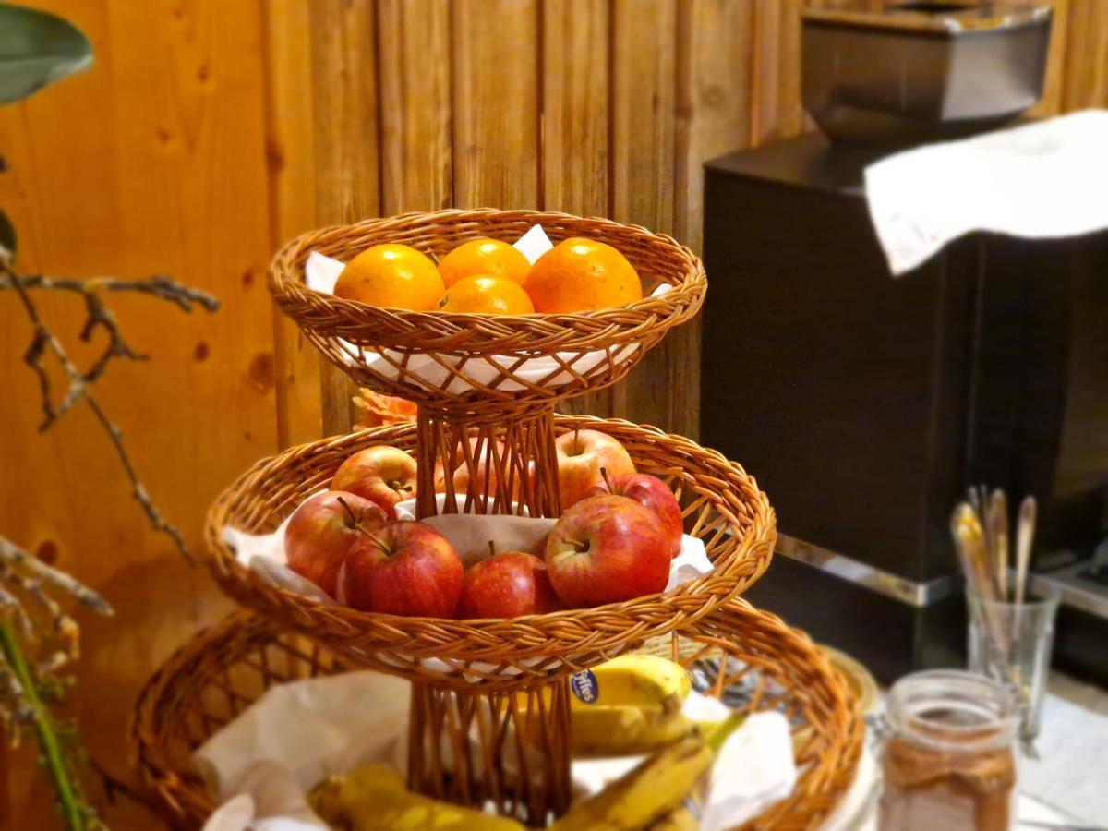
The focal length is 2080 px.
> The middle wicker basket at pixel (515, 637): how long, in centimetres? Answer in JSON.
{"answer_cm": 30.3}
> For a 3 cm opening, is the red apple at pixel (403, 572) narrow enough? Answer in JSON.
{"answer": false}
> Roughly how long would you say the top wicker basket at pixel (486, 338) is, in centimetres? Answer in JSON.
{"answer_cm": 22.7}
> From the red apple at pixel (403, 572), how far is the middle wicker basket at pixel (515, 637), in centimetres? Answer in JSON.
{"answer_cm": 7.9}
